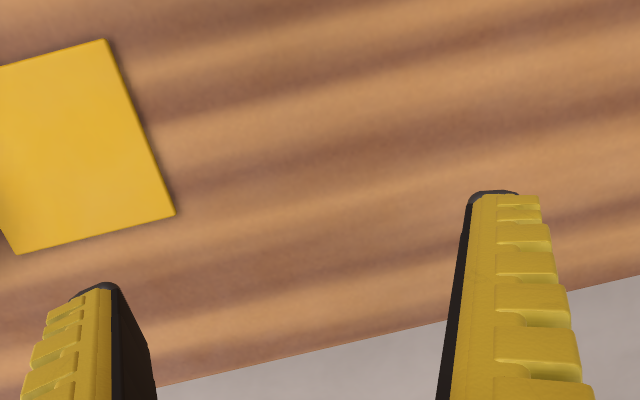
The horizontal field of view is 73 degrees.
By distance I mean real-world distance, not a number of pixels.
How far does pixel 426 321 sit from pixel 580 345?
4.389 feet

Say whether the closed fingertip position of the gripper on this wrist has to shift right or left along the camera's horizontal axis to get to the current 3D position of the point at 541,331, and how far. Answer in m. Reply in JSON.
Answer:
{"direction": "right", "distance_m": 0.044}

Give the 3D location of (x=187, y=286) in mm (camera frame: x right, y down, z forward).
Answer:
(-83, 54, 274)

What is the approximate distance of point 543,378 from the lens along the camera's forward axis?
0.07 metres

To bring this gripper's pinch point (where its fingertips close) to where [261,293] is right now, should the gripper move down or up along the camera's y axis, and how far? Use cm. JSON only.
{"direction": "down", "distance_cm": 3.5}

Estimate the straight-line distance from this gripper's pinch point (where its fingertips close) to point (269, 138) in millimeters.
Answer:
121

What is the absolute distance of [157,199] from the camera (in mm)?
248

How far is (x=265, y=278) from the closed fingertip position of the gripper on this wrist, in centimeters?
14.1

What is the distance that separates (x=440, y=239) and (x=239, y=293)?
0.13m

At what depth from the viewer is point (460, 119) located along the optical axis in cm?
24.4

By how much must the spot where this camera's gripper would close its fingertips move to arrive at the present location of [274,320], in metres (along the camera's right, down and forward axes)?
(-0.023, 0.055, 0.147)

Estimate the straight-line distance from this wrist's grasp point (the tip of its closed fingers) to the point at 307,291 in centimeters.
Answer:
14.5

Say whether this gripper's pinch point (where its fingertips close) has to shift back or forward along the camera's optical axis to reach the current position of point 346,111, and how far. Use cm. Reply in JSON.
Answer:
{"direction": "forward", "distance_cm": 10.1}

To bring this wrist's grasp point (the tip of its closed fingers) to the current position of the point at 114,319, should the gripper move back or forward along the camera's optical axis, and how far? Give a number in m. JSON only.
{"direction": "back", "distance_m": 0.022}

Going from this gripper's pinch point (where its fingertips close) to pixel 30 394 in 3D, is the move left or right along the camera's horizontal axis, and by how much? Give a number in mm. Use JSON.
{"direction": "left", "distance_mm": 55}

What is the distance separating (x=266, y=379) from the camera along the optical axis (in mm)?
1339

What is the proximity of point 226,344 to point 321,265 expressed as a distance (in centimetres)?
8.6

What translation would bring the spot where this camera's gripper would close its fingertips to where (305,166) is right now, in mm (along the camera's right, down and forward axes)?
(-2, -43, 111)

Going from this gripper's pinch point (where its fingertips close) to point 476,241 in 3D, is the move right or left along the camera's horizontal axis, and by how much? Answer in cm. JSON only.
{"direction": "right", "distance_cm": 4.4}

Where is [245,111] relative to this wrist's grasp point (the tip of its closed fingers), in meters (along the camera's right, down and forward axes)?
(-0.034, -0.072, 0.098)
